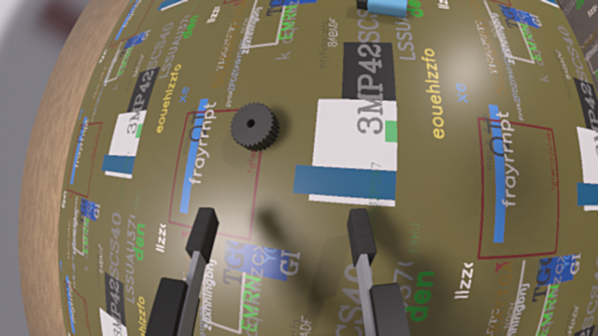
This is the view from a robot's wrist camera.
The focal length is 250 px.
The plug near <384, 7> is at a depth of 16.9 centimetres.
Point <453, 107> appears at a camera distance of 15.3 centimetres.
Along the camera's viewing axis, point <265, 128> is 16.8 centimetres out.
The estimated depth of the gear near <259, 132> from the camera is 16.9 centimetres.
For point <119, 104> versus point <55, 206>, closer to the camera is point <119, 104>.
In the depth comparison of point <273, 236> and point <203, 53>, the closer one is point <273, 236>.
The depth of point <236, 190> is 18.1 centimetres.
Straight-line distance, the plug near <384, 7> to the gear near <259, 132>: 14.9 centimetres.
